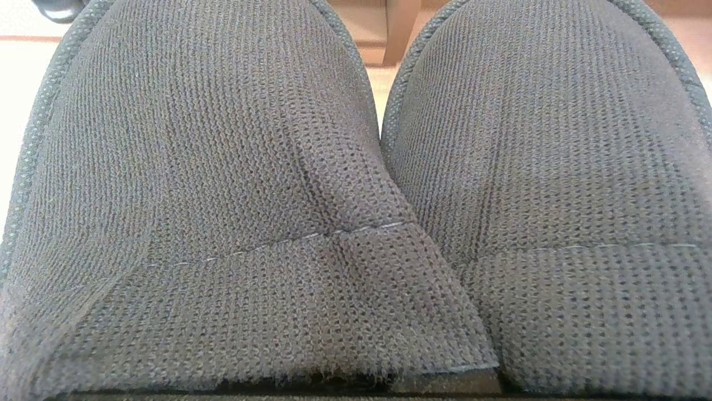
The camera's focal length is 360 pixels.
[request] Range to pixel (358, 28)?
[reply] Roughly 62.3 cm
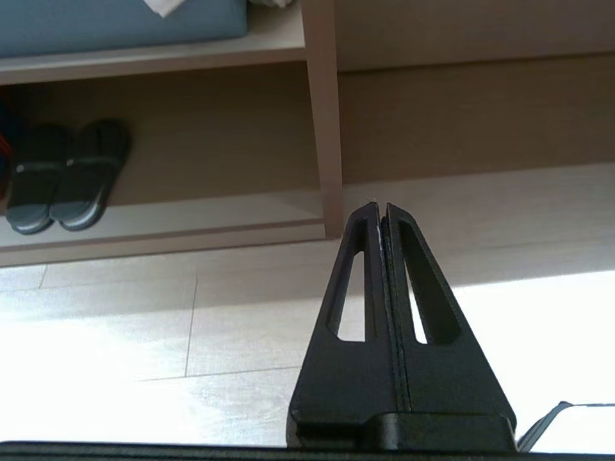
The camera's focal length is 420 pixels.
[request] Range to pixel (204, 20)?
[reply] Roughly 50.0 cm
